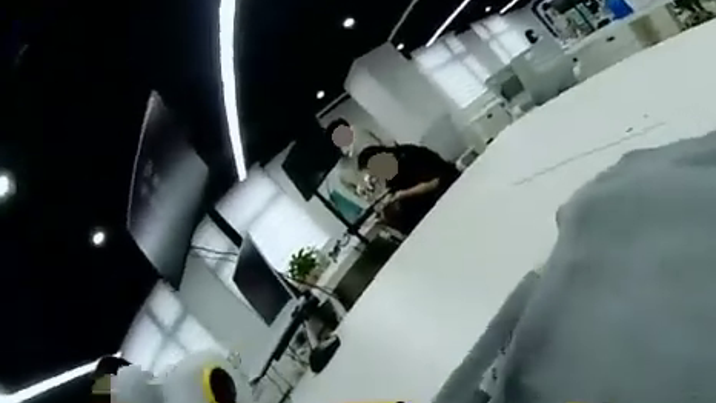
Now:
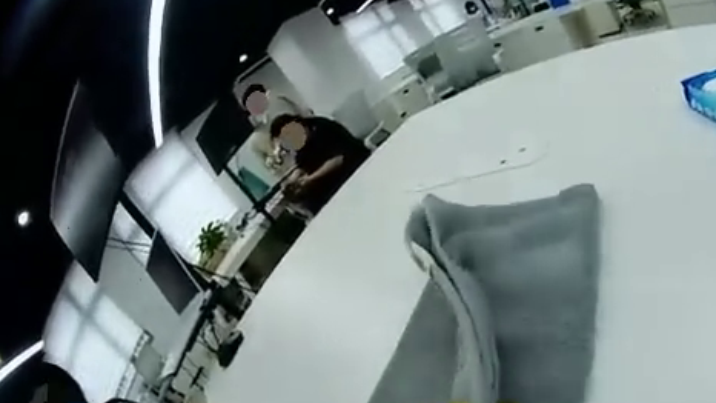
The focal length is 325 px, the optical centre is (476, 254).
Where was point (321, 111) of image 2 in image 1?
[408, 140]
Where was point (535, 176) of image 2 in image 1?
[665, 134]
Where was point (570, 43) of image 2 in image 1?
[641, 46]
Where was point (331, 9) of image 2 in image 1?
[401, 45]
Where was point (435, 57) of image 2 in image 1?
[516, 78]
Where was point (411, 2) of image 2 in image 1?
[477, 32]
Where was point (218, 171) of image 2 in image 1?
[309, 197]
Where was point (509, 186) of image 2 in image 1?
[641, 148]
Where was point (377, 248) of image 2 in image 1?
[500, 230]
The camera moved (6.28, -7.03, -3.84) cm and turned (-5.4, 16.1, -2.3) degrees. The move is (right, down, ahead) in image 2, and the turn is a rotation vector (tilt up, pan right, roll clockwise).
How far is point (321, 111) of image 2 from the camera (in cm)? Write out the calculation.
Same point in image 1: (408, 140)
Lens distortion: too large to triangulate
Depth ≈ 374.0 cm
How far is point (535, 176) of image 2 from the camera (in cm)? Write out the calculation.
Same point in image 1: (665, 134)
Lens distortion: too large to triangulate
Depth ≈ 39.9 cm
